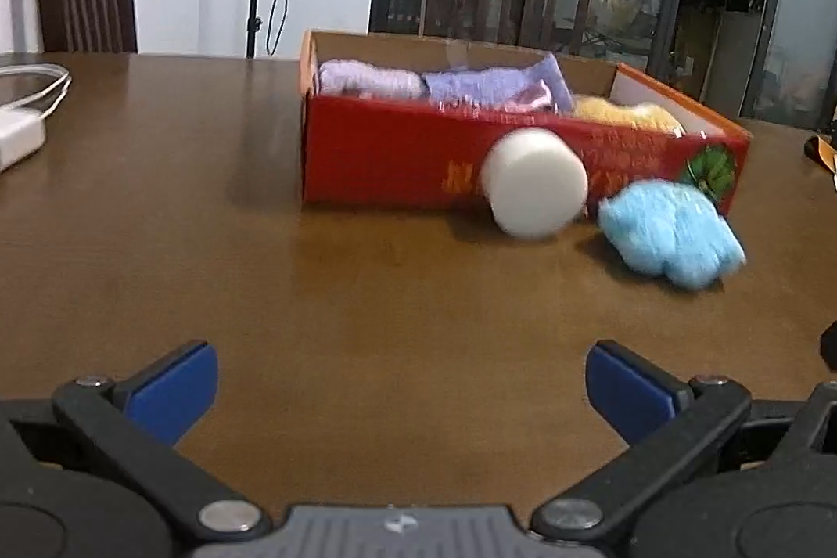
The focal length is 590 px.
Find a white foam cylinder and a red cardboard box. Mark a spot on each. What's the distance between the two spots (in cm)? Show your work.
White foam cylinder: at (533, 185), depth ≈ 32.8 cm
Red cardboard box: at (397, 157), depth ≈ 34.3 cm
Gap in the image plane ≈ 7.9 cm
Depth gap = 34.3 − 32.8 = 1.5 cm
Total distance = √(gap in the image plane² + depth gap²) = √(7.9² + 1.5²) = 8.0 cm
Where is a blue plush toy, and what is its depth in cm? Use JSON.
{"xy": [673, 243], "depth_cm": 31.0}
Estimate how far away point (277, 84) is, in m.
0.584
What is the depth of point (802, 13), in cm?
208.7
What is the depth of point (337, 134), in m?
0.331
